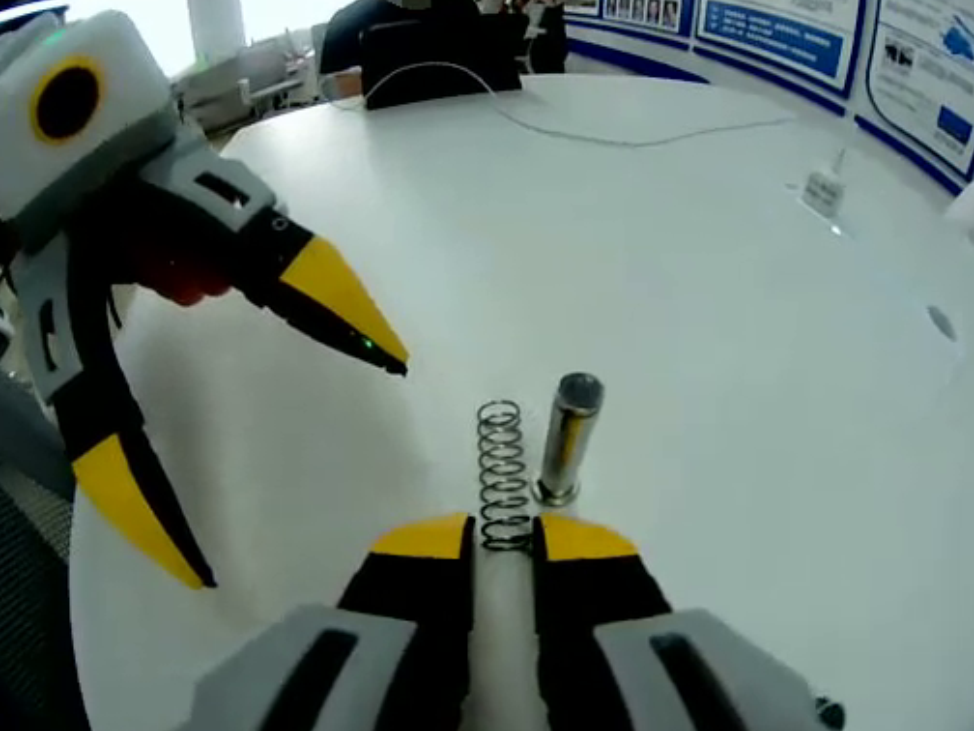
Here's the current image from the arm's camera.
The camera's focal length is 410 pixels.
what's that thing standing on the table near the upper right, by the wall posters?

It's a small, pale bottle with a thin pointed nozzle and a label.

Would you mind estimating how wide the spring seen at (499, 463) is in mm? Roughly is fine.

17

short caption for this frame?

Two grippers working over a white table

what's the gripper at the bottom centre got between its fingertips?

It has the lower end of a metal coil spring between its fingertips.

